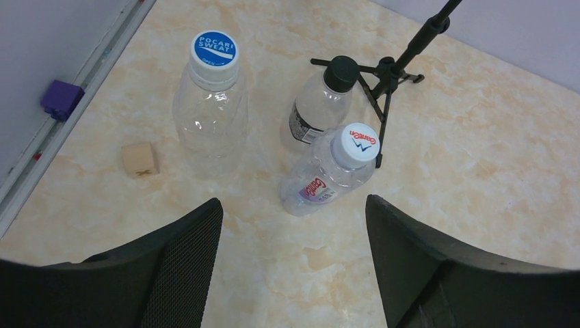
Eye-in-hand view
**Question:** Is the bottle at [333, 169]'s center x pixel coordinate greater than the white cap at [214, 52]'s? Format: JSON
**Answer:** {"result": "yes"}

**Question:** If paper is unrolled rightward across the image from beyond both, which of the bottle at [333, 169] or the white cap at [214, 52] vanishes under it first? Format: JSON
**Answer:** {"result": "the white cap"}

